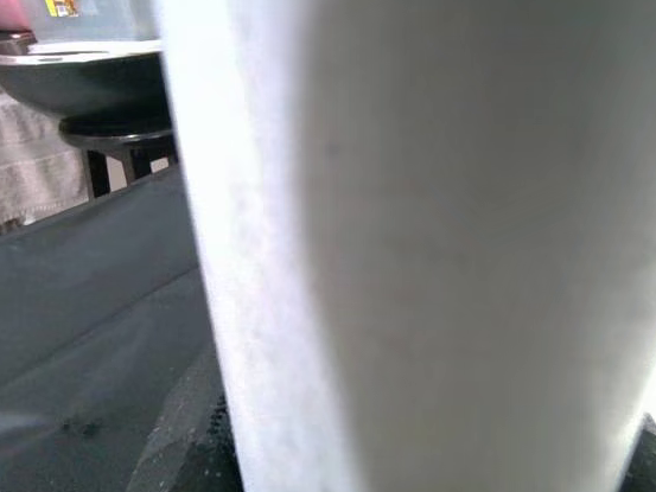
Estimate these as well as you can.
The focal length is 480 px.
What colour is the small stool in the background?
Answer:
Black
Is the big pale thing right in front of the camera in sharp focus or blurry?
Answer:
It is blurry.
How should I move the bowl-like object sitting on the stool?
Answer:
Keep it level, using both hands.
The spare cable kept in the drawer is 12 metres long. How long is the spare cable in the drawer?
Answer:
12 metres
Which object lies further away from the lens, the leg @ (433, 247) or the spot at pixel (30, 474)? Return JSON.
Answer:
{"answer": "spot at pixel (30, 474)"}
